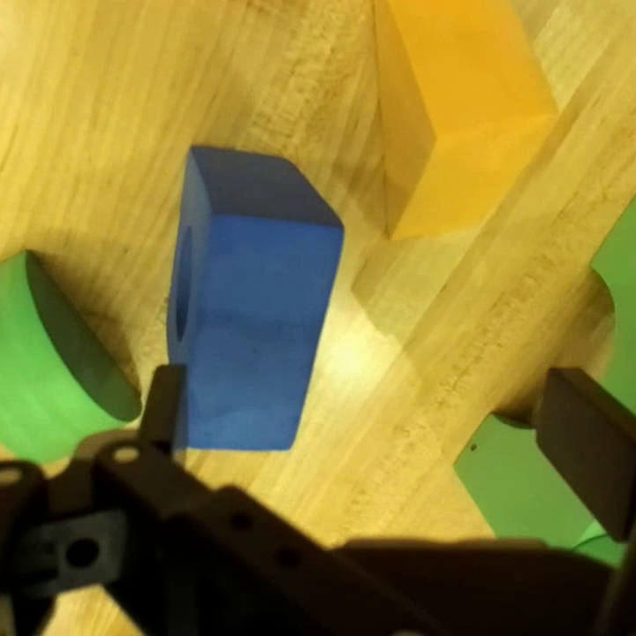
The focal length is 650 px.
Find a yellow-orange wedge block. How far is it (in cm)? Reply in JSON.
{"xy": [468, 107], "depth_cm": 18.9}
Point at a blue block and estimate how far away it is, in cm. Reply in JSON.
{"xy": [260, 237], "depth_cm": 16.6}
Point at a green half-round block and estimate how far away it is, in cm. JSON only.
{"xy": [48, 391], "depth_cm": 21.9}
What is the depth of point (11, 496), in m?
0.100
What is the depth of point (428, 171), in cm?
20.4
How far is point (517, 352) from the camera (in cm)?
29.1
